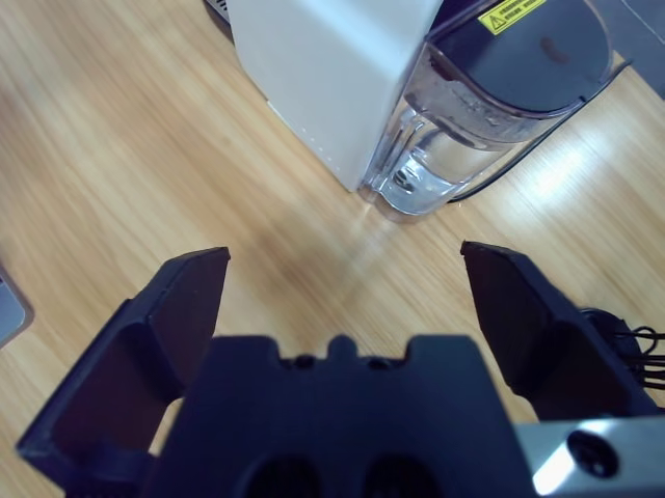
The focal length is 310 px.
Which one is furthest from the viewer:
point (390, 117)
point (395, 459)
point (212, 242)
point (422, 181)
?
point (212, 242)

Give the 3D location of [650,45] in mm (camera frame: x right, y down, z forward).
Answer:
(1591, -1129, 1477)

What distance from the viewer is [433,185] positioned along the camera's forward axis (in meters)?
0.22

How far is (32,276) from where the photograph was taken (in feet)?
0.81

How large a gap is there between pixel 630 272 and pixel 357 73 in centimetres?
35.6

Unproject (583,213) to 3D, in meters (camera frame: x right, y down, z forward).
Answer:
(0.262, -0.055, 0.331)

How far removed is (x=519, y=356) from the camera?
3.33 inches

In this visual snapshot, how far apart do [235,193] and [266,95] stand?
10.4 cm

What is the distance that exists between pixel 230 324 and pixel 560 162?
38.3cm

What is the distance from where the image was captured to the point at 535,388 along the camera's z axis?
83 mm

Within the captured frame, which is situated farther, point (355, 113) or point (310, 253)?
point (310, 253)

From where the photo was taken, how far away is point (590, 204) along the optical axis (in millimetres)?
335

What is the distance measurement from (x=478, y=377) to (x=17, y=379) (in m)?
0.34

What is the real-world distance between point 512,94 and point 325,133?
15.2 centimetres

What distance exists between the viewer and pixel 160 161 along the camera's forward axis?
0.919 feet

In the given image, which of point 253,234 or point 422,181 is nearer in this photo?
point 422,181

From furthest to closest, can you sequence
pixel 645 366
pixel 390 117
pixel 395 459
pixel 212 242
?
pixel 645 366, pixel 212 242, pixel 390 117, pixel 395 459

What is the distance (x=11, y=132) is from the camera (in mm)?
266

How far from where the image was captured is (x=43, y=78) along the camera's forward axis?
279 mm

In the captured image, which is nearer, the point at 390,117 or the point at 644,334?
the point at 390,117

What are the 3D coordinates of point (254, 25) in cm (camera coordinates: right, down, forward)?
(-6.6, -18.1, 23.1)

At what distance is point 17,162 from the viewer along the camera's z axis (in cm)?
26.2

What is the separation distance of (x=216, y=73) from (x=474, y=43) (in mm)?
261
